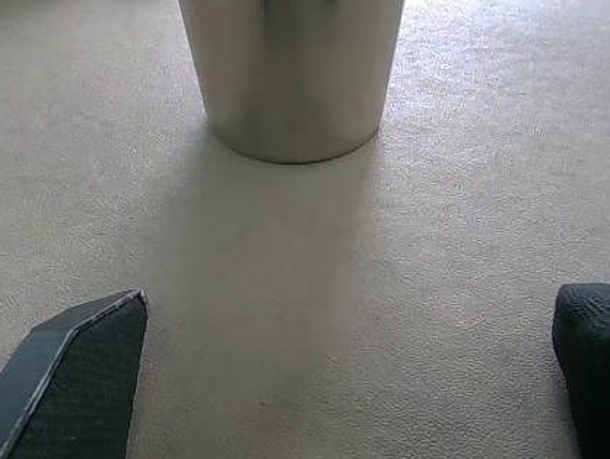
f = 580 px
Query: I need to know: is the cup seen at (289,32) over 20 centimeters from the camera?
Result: No.
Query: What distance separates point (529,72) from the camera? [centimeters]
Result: Approx. 17.1 centimeters.
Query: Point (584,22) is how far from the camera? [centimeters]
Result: Approx. 19.3 centimeters.
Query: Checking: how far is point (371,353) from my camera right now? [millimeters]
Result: Approx. 100 millimeters.
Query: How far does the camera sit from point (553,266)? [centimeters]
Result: Approx. 11.5 centimeters.
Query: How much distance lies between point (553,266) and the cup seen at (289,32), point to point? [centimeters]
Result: Approx. 7.0 centimeters.
